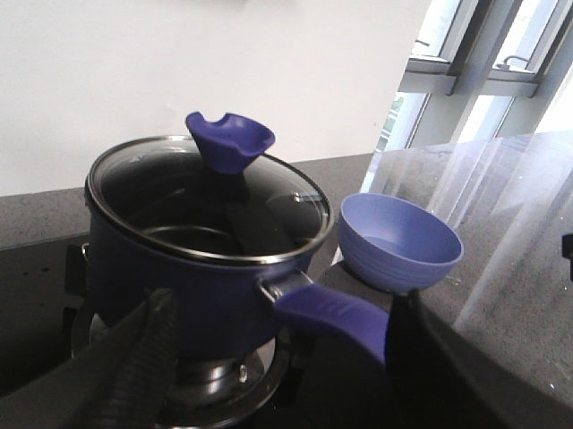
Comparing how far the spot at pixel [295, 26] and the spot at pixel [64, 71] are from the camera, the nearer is the spot at pixel [64, 71].
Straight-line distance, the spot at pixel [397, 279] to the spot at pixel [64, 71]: 401 mm.
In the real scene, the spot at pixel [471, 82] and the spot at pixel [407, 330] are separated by 1739 mm, point to point.
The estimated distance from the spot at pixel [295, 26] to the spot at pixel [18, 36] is 345 mm.
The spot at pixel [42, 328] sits 347 mm from the camera.
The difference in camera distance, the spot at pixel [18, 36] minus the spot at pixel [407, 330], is 312 mm.
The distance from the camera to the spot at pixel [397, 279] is 457 mm.
